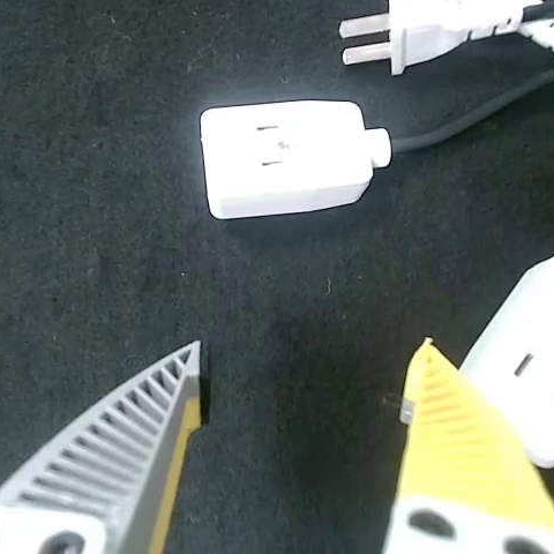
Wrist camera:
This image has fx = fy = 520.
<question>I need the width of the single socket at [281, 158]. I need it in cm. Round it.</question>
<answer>Best guess: 3 cm.</answer>
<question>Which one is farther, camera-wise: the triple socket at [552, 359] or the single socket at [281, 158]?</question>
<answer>The single socket sits farther back.</answer>
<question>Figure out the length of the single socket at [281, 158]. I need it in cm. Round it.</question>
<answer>I'd say 6 cm.</answer>
